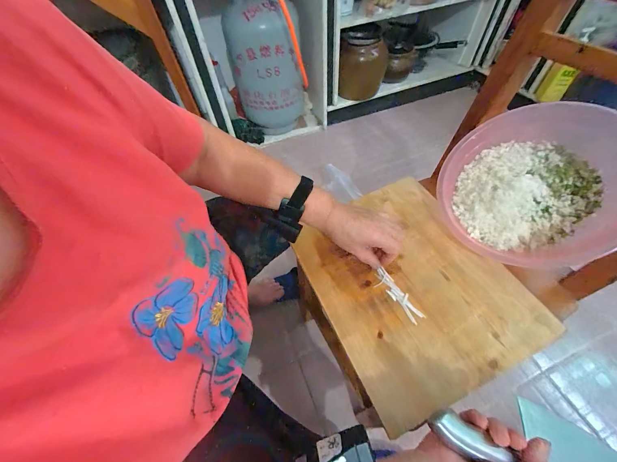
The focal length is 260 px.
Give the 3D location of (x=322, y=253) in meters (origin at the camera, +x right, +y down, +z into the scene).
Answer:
(0.025, 0.040, 0.472)

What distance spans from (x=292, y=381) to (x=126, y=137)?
30.37 inches

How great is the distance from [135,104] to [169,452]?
0.290 m

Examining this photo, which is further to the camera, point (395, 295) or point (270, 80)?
point (270, 80)

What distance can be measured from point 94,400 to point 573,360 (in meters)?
1.179

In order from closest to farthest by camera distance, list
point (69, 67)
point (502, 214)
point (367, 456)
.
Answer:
point (69, 67), point (367, 456), point (502, 214)

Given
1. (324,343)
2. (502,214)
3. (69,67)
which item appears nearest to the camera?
(69,67)

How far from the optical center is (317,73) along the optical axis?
1383 millimetres

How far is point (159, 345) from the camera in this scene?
21.8 cm

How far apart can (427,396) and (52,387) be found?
380mm

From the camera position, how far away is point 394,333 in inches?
15.36

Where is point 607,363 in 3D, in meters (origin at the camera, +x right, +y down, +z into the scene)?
(0.866, 0.385, 0.765)

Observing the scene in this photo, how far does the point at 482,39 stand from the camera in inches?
54.35

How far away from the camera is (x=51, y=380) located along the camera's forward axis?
145mm

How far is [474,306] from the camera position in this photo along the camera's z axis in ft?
1.348

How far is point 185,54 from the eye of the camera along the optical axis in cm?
104.0

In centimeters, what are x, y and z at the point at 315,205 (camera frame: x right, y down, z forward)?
(1.1, -3.8, 39.4)

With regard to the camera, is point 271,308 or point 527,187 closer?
point 527,187

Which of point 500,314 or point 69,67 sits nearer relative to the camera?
point 69,67

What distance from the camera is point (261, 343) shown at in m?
0.838

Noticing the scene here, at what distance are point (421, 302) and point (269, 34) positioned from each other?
116.7 cm

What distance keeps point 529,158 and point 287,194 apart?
1.412ft

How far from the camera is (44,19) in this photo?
0.172 m
